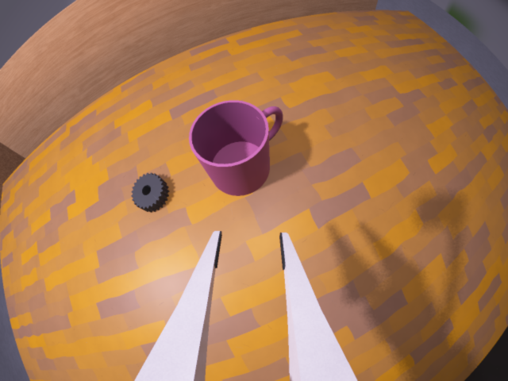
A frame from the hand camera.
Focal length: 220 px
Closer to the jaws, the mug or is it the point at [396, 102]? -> The mug
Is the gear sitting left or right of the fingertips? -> Left
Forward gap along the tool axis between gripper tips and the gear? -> 14.0 centimeters
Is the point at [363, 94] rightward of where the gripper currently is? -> Yes
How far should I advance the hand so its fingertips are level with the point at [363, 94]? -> 29.8 centimeters
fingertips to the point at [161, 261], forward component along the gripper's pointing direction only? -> 7.8 centimeters
